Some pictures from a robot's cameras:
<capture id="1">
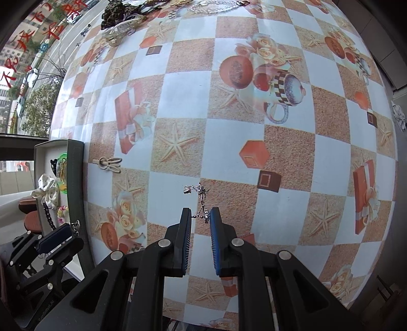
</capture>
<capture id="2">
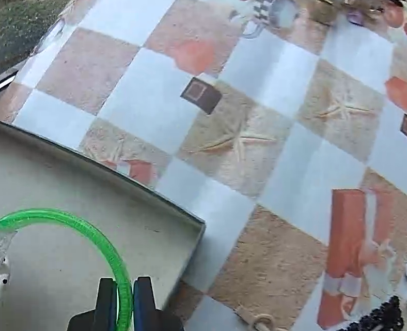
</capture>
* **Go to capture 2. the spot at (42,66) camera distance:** 9.2 inches
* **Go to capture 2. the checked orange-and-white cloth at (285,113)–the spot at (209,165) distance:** 2.7 inches
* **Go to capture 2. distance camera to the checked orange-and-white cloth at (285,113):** 8.9 inches
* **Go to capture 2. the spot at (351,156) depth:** 8.6 inches
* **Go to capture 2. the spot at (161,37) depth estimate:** 9.4 inches
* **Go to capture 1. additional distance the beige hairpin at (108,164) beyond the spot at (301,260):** 2.0 inches
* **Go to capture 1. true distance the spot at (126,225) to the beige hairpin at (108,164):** 3.6 inches
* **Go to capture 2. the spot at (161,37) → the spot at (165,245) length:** 6.2 inches
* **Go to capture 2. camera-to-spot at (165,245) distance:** 7.7 inches
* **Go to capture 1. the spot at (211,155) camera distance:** 6.7 inches
